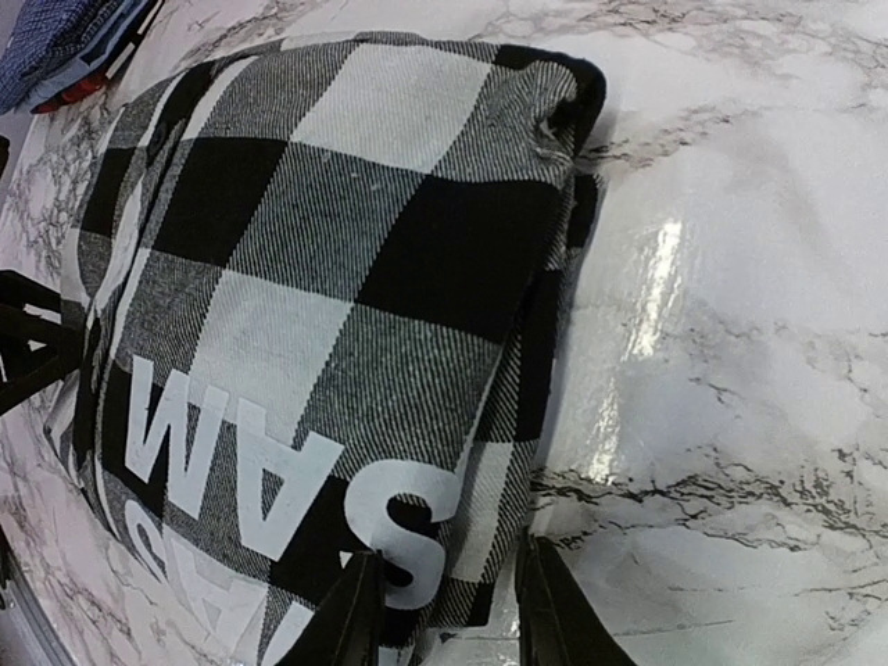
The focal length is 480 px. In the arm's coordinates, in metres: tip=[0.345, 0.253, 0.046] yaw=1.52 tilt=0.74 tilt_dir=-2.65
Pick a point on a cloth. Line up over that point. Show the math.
Cloth: pixel (319, 267)
Going straight down, the gripper lands at: (437, 571)
Gap right in the picture: about -0.024 m
Gap up in the picture: about 0.067 m
Picture right, in the arm's axes = (cos(yaw), sin(yaw)) = (cos(1.52), sin(1.52)) = (0.051, 0.999)
Picture up, in the arm's axes = (-sin(yaw), cos(yaw)) = (-0.999, 0.051)
Move = gap right * picture right + gap up * picture up = -0.024 * (0.051, 0.999) + 0.067 * (-0.999, 0.051) = (-0.068, -0.021) m
Goal = tip + move = (0.345, 0.253) + (-0.068, -0.021) = (0.277, 0.232) m
Length of the move = sqrt((-0.068)^2 + (-0.021)^2) = 0.071 m
Lined up already (within 0.02 m)? 0.071 >= 0.02, so no
